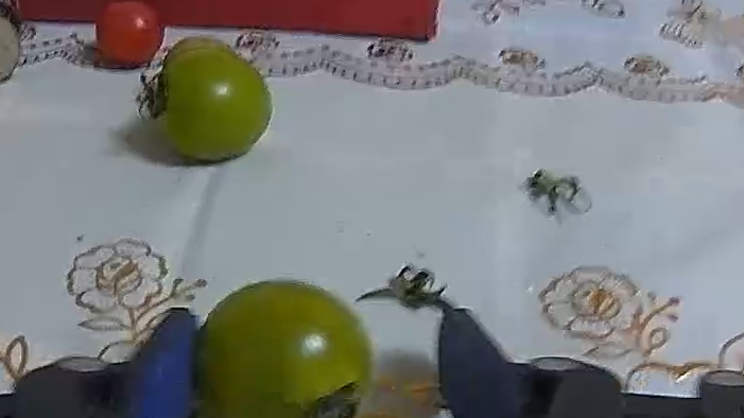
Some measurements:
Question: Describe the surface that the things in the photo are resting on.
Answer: They are on a white tablecloth decorated with brown and orange flower embroidery and a scalloped pattern.

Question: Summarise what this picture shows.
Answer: A gripper with dark fingers reaches over a floral white tablecloth with green tomatoes, a small red tomato, loose green stems and a red object at the top edge.

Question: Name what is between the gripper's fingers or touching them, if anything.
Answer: A green tomato and a green stem.

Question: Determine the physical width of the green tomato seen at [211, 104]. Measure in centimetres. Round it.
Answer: ~3 cm

